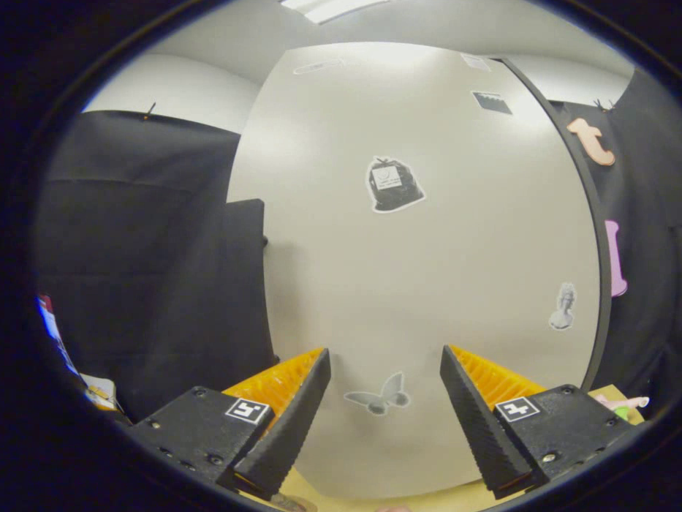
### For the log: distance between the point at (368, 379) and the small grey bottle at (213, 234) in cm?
This photo doesn't show any small grey bottle.

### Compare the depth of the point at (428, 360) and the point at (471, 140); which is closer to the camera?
The point at (428, 360)

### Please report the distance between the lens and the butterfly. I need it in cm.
Approximately 13.9 cm

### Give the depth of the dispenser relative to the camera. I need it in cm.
The camera can't see the dispenser from here.

